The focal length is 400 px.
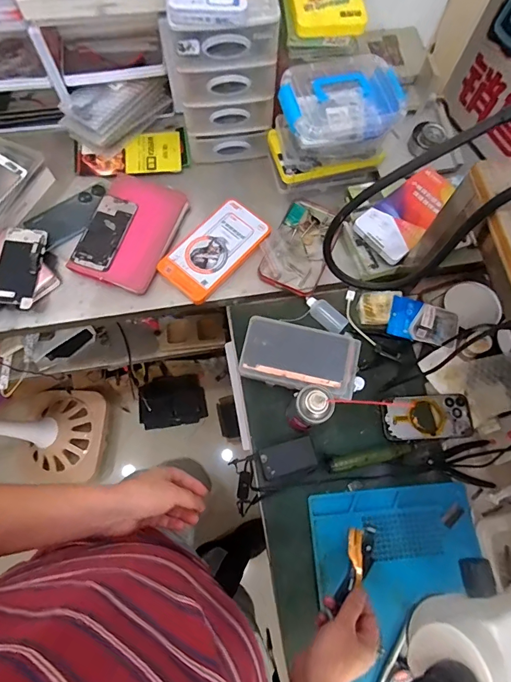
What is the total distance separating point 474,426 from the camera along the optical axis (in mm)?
667

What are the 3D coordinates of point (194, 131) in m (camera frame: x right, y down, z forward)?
(-0.108, -0.371, 0.714)

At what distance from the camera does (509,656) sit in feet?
1.166

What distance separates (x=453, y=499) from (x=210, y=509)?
35.06 inches

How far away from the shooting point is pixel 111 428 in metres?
1.354

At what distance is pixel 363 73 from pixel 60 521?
723 mm

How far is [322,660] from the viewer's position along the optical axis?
0.435 metres

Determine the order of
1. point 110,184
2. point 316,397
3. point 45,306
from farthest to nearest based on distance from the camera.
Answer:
point 110,184 → point 45,306 → point 316,397

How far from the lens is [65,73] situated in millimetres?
702

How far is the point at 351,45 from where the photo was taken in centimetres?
63.4

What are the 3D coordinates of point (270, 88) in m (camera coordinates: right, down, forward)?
(0.024, -0.406, 0.652)

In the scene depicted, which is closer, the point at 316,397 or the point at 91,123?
the point at 316,397

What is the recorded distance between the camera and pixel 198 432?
4.553 ft

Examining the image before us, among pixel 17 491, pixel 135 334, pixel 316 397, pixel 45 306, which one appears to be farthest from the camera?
pixel 135 334

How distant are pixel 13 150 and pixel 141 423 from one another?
0.899 meters

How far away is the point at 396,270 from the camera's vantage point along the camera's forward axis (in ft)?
2.239

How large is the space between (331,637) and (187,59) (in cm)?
77.4

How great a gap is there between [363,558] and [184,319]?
62.1cm

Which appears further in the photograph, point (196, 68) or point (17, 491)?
point (196, 68)

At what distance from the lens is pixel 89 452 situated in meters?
1.271

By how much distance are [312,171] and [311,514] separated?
22.16 inches

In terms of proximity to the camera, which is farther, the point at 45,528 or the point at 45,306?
the point at 45,306

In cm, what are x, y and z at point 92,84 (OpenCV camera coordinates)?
(-28.9, -45.3, 71.5)
